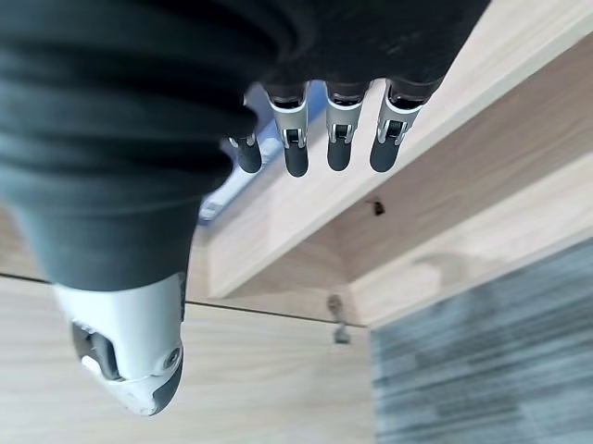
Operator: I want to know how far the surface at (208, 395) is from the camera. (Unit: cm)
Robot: About 35.8 cm
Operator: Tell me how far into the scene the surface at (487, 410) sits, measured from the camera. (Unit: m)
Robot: About 0.563 m
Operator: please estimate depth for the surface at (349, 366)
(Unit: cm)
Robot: About 58.1 cm
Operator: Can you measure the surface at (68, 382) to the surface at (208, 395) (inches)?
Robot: About 6.0 in
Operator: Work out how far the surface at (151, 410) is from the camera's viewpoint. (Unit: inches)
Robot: About 3.9 in
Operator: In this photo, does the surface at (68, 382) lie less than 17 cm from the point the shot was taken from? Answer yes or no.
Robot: No
